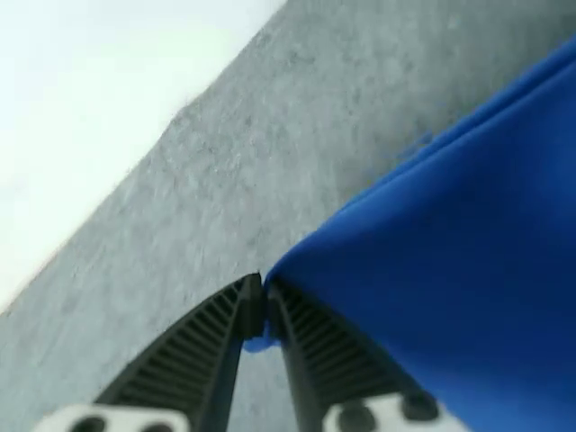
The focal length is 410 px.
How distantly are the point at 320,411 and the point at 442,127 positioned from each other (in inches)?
6.62

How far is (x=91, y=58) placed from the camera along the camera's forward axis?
266mm

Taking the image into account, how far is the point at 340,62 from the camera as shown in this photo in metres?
0.25

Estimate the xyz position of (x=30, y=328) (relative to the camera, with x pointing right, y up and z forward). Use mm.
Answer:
(-242, -105, 383)

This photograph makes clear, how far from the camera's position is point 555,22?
0.18 metres

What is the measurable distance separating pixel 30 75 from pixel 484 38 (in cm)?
26.7

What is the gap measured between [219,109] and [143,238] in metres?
0.12

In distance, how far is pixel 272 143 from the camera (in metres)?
0.26

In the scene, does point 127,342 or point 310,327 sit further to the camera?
point 127,342

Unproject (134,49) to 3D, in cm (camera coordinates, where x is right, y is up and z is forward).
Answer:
(-10.2, 11.2, 27.2)

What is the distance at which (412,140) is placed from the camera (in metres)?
0.21

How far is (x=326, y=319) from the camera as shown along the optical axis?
4.26 inches

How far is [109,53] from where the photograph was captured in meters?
0.27

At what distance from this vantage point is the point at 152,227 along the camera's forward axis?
312 mm

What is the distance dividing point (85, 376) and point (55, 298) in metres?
0.09

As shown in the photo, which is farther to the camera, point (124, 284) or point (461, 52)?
point (124, 284)

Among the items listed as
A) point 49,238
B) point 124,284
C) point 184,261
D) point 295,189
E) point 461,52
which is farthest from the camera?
point 49,238

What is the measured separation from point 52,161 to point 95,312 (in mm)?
125

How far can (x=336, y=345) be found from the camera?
98 mm

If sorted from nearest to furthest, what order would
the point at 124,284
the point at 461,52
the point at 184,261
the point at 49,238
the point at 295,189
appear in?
the point at 461,52, the point at 295,189, the point at 184,261, the point at 124,284, the point at 49,238

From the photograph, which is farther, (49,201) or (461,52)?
(49,201)

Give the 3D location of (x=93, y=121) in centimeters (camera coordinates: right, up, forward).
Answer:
(-14.3, 7.1, 30.1)
